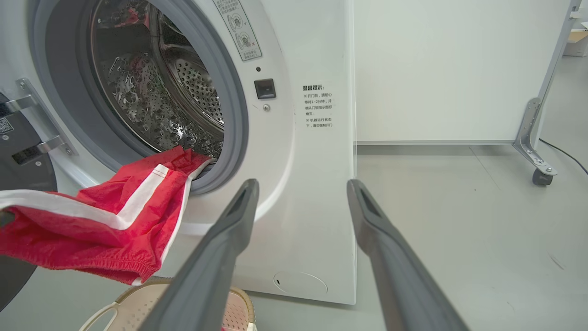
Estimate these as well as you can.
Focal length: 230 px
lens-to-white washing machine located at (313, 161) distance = 10.4 inches
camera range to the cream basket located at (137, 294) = 16.1 inches
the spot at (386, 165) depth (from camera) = 33.7 inches
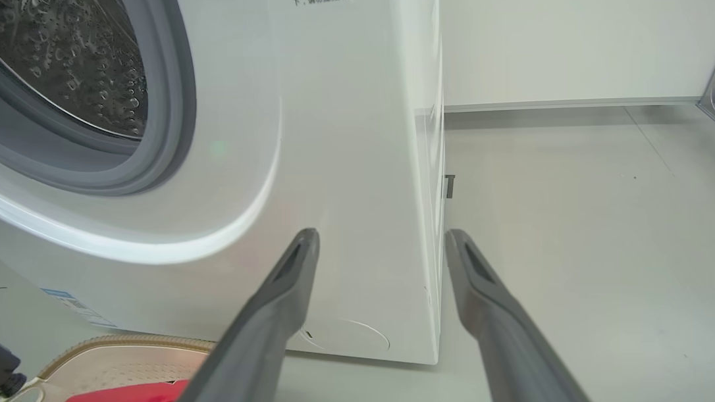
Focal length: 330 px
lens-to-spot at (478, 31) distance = 25.7 inches
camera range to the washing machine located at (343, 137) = 7.4 inches
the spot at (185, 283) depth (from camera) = 13.6 inches
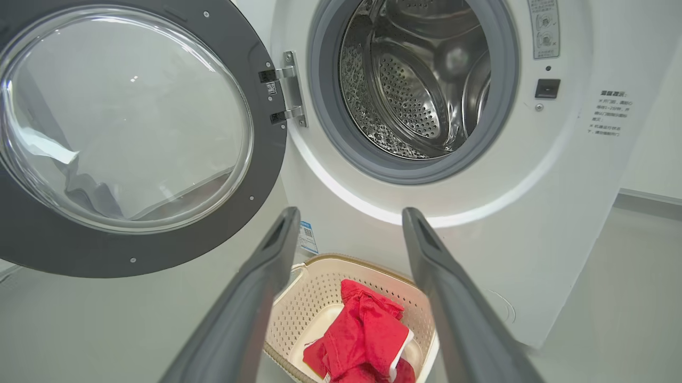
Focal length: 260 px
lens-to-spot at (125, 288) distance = 27.6 inches
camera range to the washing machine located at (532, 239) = 13.7 inches
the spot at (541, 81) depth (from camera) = 10.9 inches
